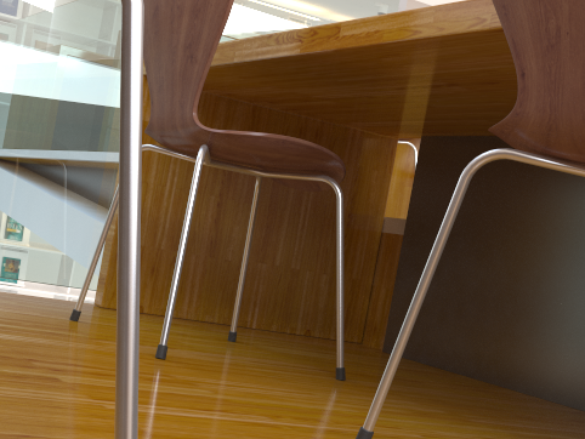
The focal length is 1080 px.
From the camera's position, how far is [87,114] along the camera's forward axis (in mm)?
2504

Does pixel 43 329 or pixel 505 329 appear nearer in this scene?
pixel 43 329

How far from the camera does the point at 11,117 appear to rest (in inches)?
94.2

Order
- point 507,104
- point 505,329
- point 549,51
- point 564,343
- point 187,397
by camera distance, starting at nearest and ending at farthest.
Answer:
point 549,51 < point 187,397 < point 507,104 < point 564,343 < point 505,329

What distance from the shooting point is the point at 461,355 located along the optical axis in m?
2.52

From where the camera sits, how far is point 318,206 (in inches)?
110

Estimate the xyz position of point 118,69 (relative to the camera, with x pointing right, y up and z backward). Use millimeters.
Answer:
(-414, 357, -2542)

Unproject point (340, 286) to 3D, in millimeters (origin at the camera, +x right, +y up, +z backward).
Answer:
(85, -121, -1945)

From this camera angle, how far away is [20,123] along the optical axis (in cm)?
241

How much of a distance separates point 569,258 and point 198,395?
1.14 m

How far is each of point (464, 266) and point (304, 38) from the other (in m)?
0.86

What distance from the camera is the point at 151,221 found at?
8.38ft

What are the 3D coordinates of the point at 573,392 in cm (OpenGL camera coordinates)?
(56, -35, -223)

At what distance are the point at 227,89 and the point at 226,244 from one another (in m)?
0.40

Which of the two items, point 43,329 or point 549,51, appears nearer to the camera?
point 549,51

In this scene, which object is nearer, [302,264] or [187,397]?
[187,397]

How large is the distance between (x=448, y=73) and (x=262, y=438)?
892 millimetres

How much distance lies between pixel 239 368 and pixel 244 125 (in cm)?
98

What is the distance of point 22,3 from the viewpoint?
2388 millimetres

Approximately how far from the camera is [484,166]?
2.57 m

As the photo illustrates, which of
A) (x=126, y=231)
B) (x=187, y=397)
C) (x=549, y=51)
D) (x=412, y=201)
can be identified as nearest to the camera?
(x=126, y=231)

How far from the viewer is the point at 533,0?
1.18 m

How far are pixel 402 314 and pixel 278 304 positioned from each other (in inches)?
12.2
